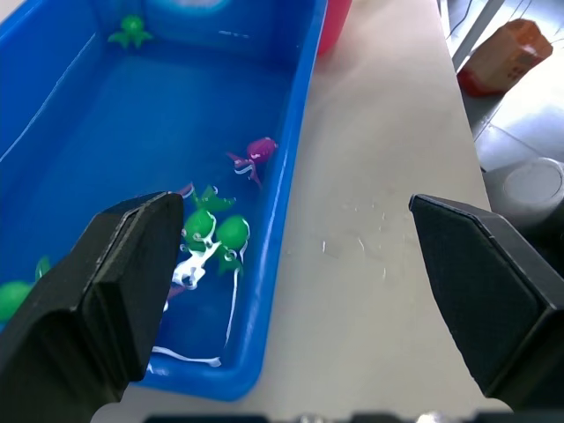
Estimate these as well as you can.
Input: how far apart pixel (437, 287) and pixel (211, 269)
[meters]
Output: approx. 0.144 meters
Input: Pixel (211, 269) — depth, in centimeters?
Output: approx. 20.6 centimeters
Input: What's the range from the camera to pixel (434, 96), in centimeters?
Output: approx. 36.0 centimeters
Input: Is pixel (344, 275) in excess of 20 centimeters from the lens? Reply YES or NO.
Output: YES
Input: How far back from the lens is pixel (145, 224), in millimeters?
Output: approx. 70 millimeters
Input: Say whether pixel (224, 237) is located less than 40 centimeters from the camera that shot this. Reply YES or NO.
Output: YES
